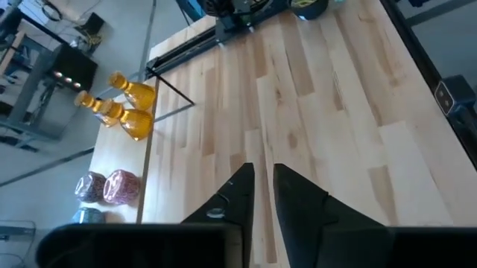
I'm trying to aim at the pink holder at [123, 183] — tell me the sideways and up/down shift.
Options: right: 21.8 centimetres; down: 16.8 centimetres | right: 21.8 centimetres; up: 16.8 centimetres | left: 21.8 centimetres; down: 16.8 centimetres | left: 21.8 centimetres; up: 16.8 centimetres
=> left: 21.8 centimetres; down: 16.8 centimetres
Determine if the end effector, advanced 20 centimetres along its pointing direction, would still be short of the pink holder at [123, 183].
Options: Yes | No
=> Yes
